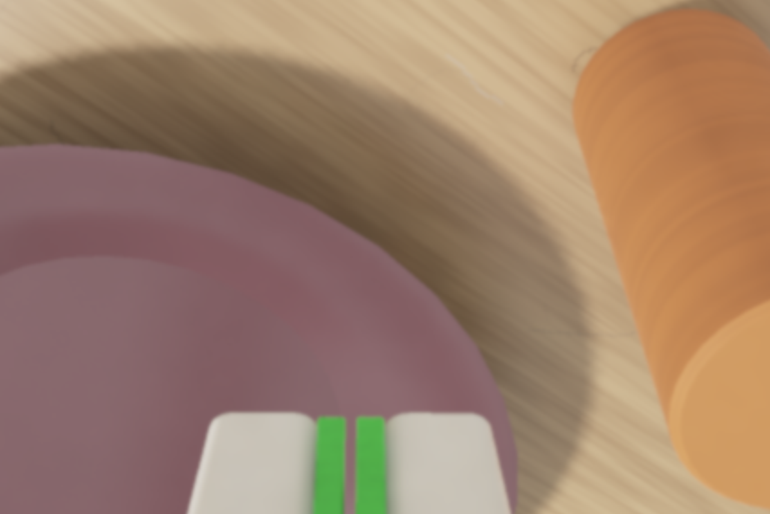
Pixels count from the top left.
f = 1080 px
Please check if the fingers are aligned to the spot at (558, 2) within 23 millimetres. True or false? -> false
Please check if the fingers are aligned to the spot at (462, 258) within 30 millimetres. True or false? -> false
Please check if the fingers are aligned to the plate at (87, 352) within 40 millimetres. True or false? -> false
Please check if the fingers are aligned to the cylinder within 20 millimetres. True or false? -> false
